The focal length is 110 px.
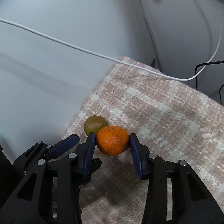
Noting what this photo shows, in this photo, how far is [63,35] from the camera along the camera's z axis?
0.11 m

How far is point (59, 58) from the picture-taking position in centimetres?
12.3

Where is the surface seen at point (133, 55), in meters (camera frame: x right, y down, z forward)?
(0.052, -0.136, 0.225)

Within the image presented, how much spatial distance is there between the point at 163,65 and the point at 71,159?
36.2 centimetres

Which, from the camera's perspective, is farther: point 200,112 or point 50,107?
point 50,107

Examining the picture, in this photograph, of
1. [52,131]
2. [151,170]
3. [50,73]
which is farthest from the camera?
[52,131]

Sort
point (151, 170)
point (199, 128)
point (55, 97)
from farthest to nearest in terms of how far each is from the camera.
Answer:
point (55, 97), point (199, 128), point (151, 170)

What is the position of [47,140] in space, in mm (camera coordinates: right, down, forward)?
(-124, 55, 171)

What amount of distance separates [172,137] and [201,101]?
60 mm

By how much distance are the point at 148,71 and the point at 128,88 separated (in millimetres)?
40

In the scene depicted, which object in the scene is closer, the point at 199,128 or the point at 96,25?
the point at 199,128

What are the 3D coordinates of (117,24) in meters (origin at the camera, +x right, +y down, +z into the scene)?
(0.011, -0.163, 0.149)

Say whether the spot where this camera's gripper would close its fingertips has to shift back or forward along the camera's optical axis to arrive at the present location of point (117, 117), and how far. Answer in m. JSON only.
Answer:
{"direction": "forward", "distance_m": 0.020}

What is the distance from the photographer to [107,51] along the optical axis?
17.2 centimetres

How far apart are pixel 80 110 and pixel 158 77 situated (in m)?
0.14

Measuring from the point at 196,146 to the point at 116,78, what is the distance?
156 mm

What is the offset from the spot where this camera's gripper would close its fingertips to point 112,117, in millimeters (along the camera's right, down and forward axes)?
(1, -24, 23)

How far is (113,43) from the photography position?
171mm

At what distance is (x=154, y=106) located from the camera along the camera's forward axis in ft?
0.42

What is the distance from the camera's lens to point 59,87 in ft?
0.48

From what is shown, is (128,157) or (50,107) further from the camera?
(50,107)

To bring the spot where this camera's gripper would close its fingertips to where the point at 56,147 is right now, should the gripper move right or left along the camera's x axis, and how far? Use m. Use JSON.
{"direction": "left", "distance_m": 0.077}

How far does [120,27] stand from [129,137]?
0.644ft

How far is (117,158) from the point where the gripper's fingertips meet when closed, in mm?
30

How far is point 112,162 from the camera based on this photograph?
0.13 meters

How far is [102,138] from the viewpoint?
0.366 ft

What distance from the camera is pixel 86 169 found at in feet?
0.23
